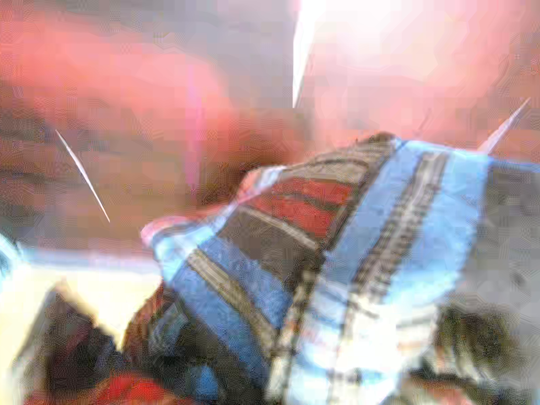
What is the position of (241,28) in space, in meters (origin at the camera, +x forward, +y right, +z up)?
(0.167, -0.021, 0.120)

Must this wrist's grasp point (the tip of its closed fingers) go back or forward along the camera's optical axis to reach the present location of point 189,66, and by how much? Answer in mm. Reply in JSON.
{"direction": "forward", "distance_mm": 87}

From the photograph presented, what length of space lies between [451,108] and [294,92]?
0.537ft

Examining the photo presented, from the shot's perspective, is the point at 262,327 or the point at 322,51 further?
the point at 322,51

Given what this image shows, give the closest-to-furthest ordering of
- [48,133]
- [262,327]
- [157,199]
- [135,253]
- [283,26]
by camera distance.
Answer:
1. [262,327]
2. [283,26]
3. [48,133]
4. [157,199]
5. [135,253]

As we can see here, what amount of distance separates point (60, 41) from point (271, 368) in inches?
9.58

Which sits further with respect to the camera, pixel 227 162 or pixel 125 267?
pixel 125 267

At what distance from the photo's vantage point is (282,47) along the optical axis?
7.00 inches

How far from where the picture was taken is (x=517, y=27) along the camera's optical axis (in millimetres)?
187

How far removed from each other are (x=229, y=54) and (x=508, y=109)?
0.287 metres

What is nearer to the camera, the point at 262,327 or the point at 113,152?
the point at 262,327

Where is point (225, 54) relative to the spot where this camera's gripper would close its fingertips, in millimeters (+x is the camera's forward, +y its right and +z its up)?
(83, -32, 160)

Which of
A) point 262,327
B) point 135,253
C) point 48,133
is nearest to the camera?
point 262,327

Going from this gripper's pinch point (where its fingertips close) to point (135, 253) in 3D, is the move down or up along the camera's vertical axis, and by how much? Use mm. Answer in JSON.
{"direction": "down", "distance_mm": 31}

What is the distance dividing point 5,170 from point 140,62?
22.1 centimetres

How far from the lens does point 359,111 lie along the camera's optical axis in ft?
0.739

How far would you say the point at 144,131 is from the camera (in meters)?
0.220

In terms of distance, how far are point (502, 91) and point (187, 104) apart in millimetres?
303

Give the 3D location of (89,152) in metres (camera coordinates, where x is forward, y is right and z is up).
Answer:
(0.235, -0.192, 0.049)

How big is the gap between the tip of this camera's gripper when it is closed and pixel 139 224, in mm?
302

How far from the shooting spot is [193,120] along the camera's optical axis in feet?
0.701

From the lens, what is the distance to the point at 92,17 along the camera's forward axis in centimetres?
15.6

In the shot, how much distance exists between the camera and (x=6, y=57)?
16.9 cm

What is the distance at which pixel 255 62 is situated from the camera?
0.182 m

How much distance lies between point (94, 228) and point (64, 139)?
6.09 inches

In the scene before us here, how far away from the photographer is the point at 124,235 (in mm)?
347

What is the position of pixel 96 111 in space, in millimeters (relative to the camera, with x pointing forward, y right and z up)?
(203, -159, 78)
